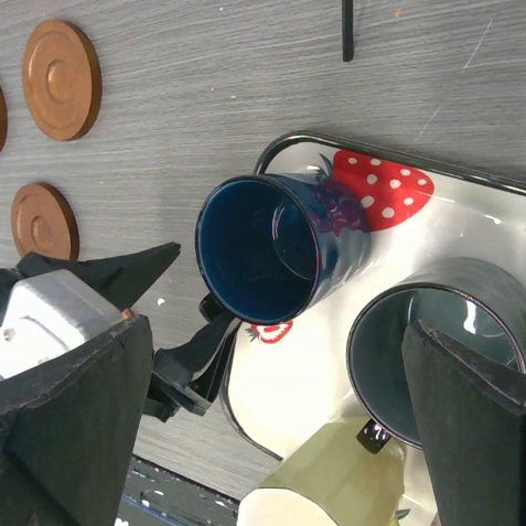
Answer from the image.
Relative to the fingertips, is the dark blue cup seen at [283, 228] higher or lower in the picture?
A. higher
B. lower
A
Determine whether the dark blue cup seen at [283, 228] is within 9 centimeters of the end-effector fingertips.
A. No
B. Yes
A
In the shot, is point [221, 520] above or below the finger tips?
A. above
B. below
B
